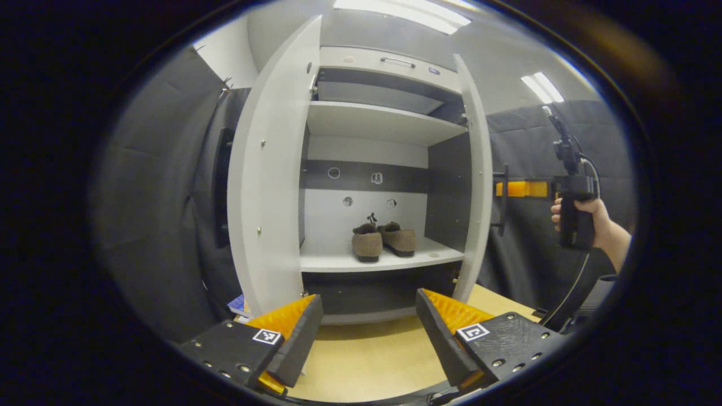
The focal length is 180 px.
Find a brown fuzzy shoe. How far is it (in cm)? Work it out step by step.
Position in the image: (367, 237)
Opposite edges: (352, 242), (382, 242)
Span in pixels = 382 - 352 = 30 px
Physical span ≈ 8.0 cm
Depth = focal length · physical span / span in pixels = 180 · 8.0 / 30 = 48.0 cm
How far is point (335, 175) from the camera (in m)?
0.653
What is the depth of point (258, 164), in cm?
15.4
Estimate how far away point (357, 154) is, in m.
0.667
